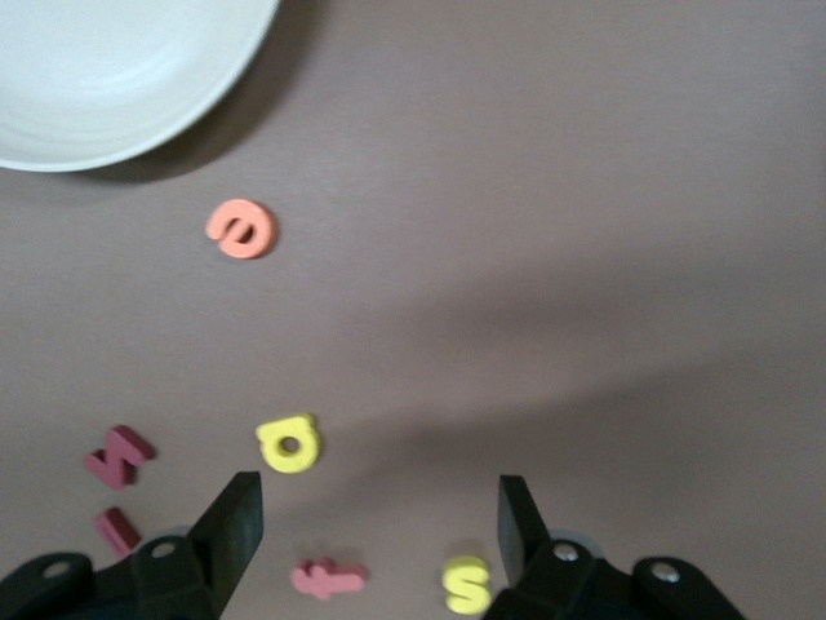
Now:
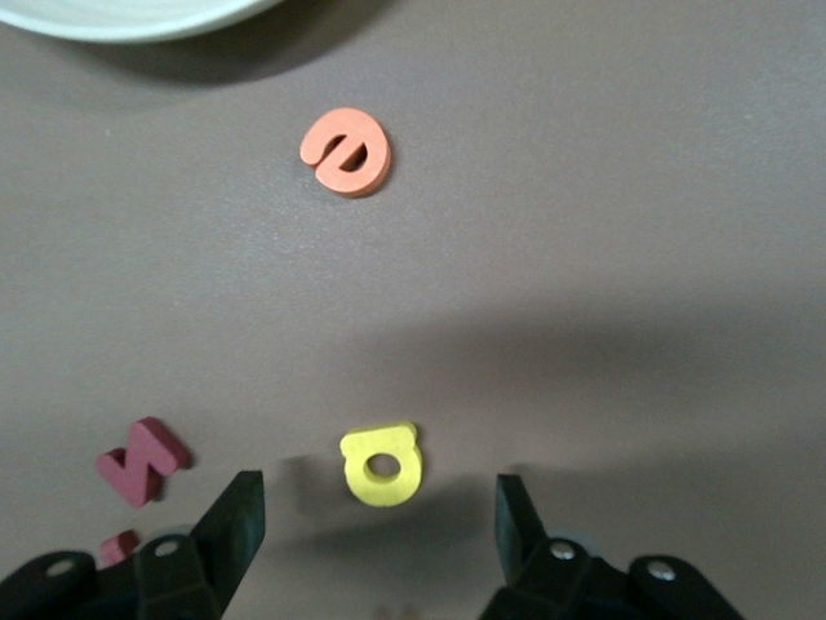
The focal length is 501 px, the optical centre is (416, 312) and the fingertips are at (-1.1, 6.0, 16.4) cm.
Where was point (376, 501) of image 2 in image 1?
[287, 470]
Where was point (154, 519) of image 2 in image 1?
[132, 498]
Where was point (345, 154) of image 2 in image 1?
[239, 231]
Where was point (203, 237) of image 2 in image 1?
[144, 293]
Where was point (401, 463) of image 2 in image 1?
[301, 442]
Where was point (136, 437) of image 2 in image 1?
[111, 440]
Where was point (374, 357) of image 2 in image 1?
[278, 368]
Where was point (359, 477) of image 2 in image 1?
[272, 454]
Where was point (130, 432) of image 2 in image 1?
[107, 436]
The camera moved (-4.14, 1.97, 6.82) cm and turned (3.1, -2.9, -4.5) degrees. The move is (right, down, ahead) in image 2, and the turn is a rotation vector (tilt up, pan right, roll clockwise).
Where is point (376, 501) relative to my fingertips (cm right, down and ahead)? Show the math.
Match in image 1: (287, 470)
Lens distortion: small
Corrected for the turn = (287, 470) rotated by (-3.1, 2.9, 4.5) degrees = (299, 488)
Parallax in x = 299 − 376 = -77 px
Pixels from centre = 299 − 416 = -117 px
Depth = (focal length × move right − pixels from centre × move ahead) / parallax = (501 × (-4.14) − (-117) × 6.82) / (-77) = (-2074.14 − (-797.94)) / (-77) = -1276.2 / (-77) = 16.6 cm
Right of the camera = (x − centre x) × depth / focal length = (376 − 416) × 16.6 / 501 = -1.3 cm
Down from the camera = (y − centre y) × depth / focal length = (501 − 312) × 16.6 / 501 = 6.3 cm
From the fingertips = (right, down, depth) − fingertips = (-1.3, 6.3, 16.6) − (-1.1, 6.0, 16.4) = (-0.2, 0.3, 0.2) cm
Would closing now pinch that exact spot? yes
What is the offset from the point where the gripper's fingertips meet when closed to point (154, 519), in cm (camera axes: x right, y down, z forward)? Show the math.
Match in image 1: (132, 498)
Lens distortion: small
Corrected for the turn = (132, 498) rotated by (-3.1, 2.9, 4.5) degrees = (145, 502)
Parallax in y = 502 − 519 = -17 px
Pixels from centre = 502 − 312 = 190 px
Depth = (focal length × move down − pixels from centre × move ahead) / parallax = (501 × 1.97 − 190 × 6.82) / (-17) = (986.97 − 1295.8) / (-17) = -308.83 / (-17) = 18.2 cm
Right of the camera = (x − centre x) × depth / focal length = (154 − 416) × 18.2 / 501 = -9.5 cm
Down from the camera = (y − centre y) × depth / focal length = (519 − 312) × 18.2 / 501 = 7.5 cm
From the fingertips = (right, down, depth) − fingertips = (-9.5, 7.5, 18.2) − (-1.1, 6.0, 16.4) = (-8.4, 1.5, 1.8) cm
Would closing now pinch that exact spot? no
